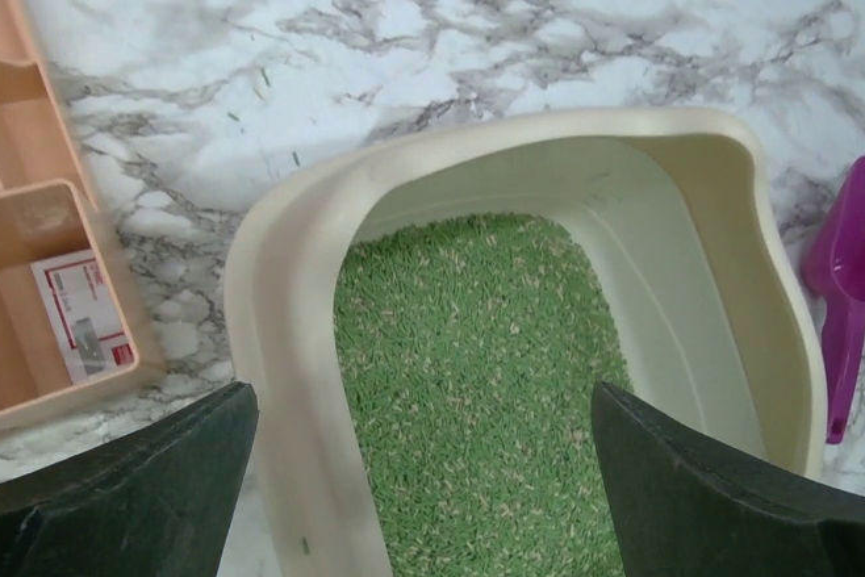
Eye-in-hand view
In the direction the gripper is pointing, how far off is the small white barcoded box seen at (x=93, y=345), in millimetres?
97 mm

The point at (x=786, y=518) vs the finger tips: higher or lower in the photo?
lower

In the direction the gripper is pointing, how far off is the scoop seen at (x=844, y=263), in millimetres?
239 mm

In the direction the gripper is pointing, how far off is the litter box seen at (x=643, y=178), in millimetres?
188 mm

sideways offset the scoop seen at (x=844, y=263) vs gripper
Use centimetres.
32.2 cm to the right

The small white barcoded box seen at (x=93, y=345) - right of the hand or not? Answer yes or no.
no

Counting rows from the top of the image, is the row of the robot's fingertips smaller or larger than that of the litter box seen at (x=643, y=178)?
larger

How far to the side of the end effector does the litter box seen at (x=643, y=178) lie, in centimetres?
11.9 cm to the right

